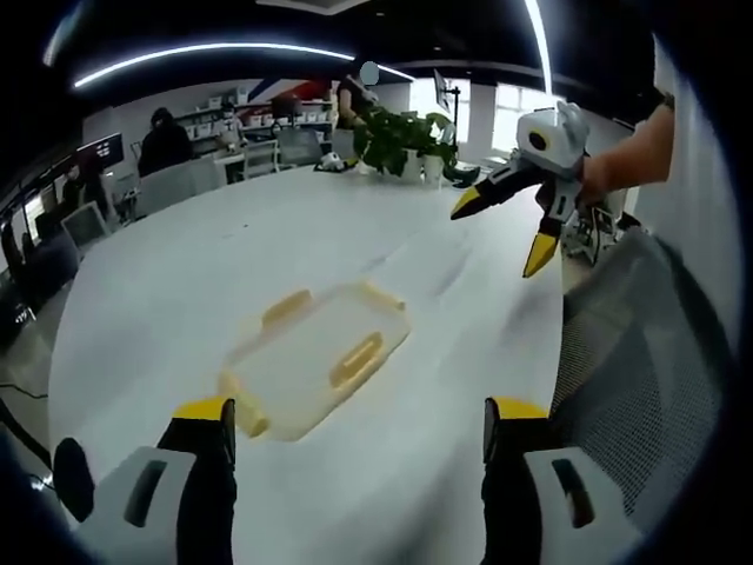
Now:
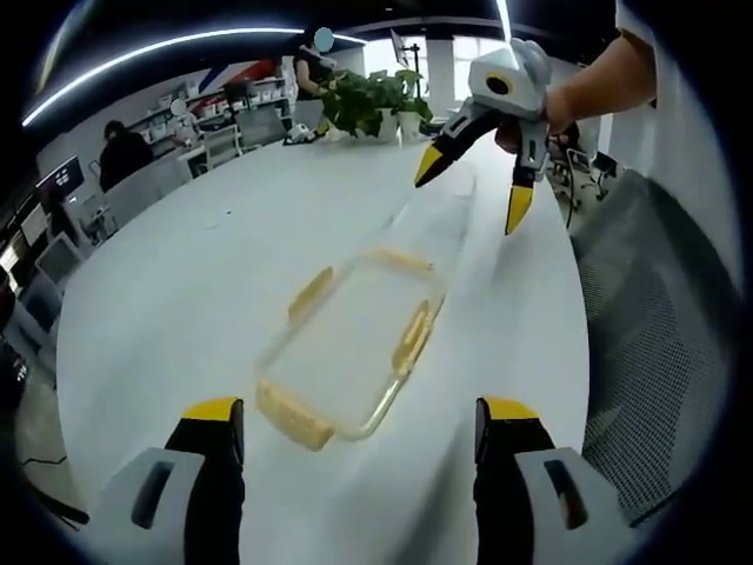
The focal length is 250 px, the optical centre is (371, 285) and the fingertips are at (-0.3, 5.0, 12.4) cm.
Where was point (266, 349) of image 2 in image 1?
[237, 349]
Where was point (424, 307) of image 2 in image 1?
[374, 338]
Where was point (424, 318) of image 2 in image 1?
[373, 348]
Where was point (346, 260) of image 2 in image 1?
[328, 287]
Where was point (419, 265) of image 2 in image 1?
[391, 302]
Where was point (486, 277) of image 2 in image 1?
[455, 324]
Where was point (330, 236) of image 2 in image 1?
[324, 263]
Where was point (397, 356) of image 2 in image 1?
[335, 375]
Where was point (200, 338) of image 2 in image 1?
[188, 329]
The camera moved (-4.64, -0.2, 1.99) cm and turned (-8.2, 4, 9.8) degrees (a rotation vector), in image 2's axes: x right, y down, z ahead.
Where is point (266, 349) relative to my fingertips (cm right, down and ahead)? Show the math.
Same point in image 1: (237, 349)
Lens distortion: too large to triangulate
Depth by eye ≈ 20.2 cm
Right of the camera ≈ -9.3 cm
Down from the camera ≈ 5.6 cm
Offset = (right, down, depth) − fingertips = (-9.3, 5.6, 20.2) − (-0.3, 5.0, 12.4) = (-9.0, 0.6, 7.8) cm
Would the fingertips close on that exact spot? no
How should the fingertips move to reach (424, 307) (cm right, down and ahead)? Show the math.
Same point in image 1: (374, 338)
Lens distortion: small
Without the rotation = (374, 338) rotated by (8.2, -4, -9.8) degrees = (362, 302)
Disparity in x = 362 − 424 = -62 px
Pixels from centre = 362 − 371 = -9 px
Depth = (focal length × move right − pixels from centre × move ahead) ÷ disparity = (250 × (-4.64) − (-9) × 1.99) ÷ (-62) = (-1160 − (-17.91)) ÷ (-62) = -1142.09 ÷ (-62) = 18.4 cm
Right of the camera = (x − centre x) × depth ÷ focal length = (424 − 371) × 18.4 ÷ 250 = 3.9 cm
Down from the camera = (y − centre y) × depth ÷ focal length = (307 − 285) × 18.4 ÷ 250 = 1.6 cm
Offset = (right, down, depth) − fingertips = (3.9, 1.6, 18.4) − (-0.3, 5.0, 12.4) = (4.2, -3.4, 6.0) cm
Would the fingertips close on that exact spot? no
